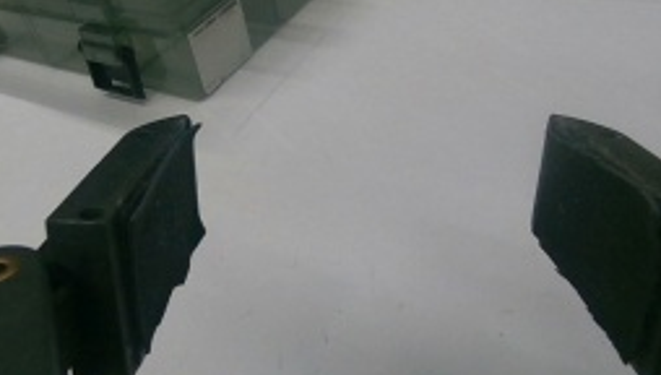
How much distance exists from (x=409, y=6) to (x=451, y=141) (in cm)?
10.2

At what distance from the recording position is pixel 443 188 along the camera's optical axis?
18.5cm

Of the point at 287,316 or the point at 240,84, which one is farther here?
the point at 240,84

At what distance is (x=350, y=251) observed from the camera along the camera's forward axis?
17.1cm

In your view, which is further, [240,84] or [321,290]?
[240,84]

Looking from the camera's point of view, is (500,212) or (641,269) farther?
(500,212)

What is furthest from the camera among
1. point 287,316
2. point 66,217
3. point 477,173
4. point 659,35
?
point 659,35

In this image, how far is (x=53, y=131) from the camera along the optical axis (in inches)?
9.27

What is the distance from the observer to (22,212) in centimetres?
20.2

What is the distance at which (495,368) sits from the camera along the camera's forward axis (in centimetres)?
14.2

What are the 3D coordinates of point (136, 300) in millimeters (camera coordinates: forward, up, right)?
(73, -14, -25)

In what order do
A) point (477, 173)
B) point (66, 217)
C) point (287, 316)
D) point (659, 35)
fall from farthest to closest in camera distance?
point (659, 35) > point (477, 173) > point (287, 316) > point (66, 217)

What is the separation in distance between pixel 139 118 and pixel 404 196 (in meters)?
0.119

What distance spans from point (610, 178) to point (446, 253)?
8.9 cm

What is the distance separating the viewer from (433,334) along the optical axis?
0.491ft

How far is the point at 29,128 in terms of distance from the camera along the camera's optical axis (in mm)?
239

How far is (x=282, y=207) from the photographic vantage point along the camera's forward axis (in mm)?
188

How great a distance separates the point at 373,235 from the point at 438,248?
20mm

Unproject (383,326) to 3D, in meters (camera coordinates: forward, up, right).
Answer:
(0.153, -0.036, 0.014)

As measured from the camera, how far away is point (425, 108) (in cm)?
21.5

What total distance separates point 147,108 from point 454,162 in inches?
5.15

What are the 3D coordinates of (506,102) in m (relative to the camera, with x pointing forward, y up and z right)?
(0.211, 0.032, 0.066)

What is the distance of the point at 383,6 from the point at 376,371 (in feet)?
0.619
